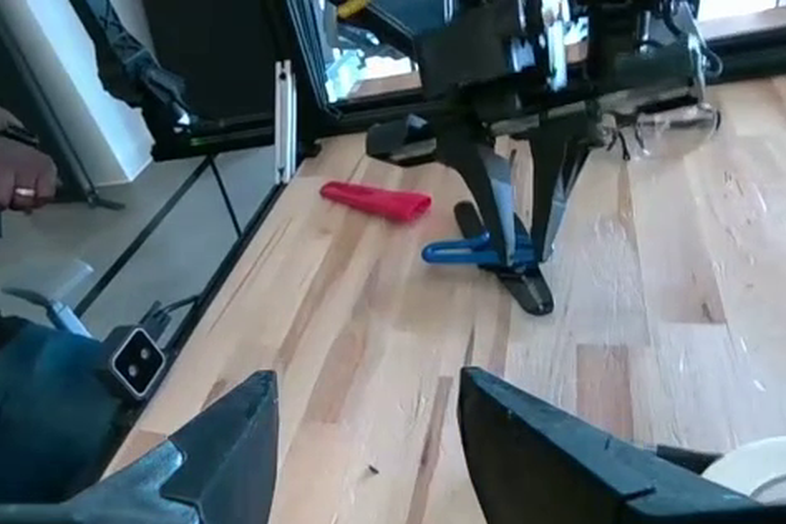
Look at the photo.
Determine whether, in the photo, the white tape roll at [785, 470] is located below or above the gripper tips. Below
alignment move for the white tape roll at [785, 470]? Right: 19.0cm, down: 9.4cm
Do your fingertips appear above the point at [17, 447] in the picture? Yes
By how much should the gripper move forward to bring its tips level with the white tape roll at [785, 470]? 9.5cm
